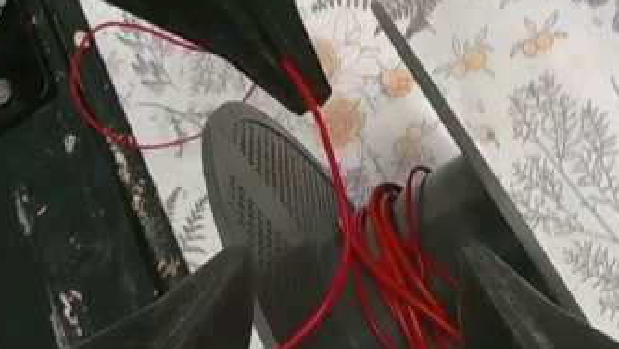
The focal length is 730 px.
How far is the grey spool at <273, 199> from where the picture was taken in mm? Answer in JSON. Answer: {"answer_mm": 234}
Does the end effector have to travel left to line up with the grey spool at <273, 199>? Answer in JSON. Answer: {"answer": true}
